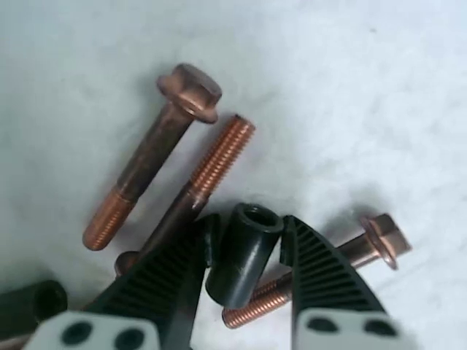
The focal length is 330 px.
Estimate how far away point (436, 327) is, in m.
0.147
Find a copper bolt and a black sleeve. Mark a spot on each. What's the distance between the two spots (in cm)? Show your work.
Copper bolt: pixel (368, 246), depth ≈ 12.5 cm
Black sleeve: pixel (244, 255), depth ≈ 11.9 cm
Offset in the image plane ≈ 4.7 cm
Depth offset = 12.5 - 11.9 = 0.6 cm
Total distance = √(offset in the image plane² + depth offset²) = √(4.7² + 0.6²) = 4.7 cm
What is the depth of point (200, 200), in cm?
12.4
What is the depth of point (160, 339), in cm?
7.5
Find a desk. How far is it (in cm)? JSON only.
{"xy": [365, 87], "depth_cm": 11.7}
